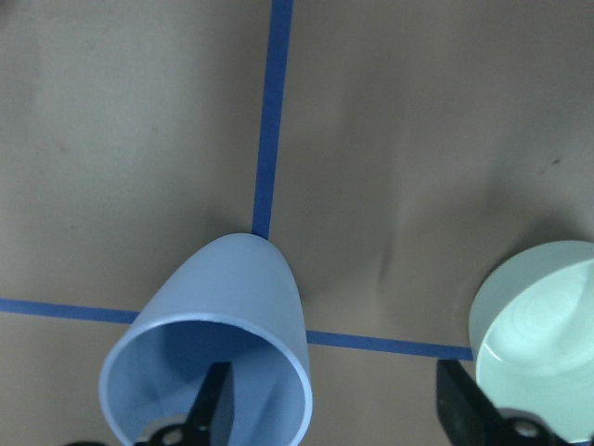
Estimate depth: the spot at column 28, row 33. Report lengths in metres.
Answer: Estimated at 0.205 metres.
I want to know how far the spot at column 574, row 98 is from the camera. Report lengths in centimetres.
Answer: Depth: 21.3 centimetres.
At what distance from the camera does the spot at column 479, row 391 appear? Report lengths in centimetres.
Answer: The camera is 13.4 centimetres from the spot at column 479, row 391.
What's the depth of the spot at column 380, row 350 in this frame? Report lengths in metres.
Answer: 0.274 metres or so.
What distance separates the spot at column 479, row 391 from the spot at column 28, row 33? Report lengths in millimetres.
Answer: That's roughly 245 millimetres.
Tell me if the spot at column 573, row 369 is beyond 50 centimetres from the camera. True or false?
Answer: False.
